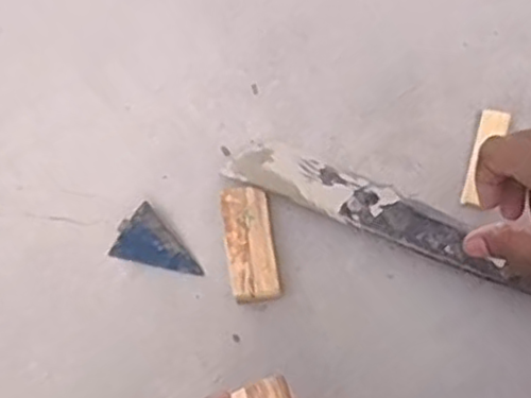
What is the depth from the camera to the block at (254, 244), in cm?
56.3
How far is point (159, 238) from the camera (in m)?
0.54
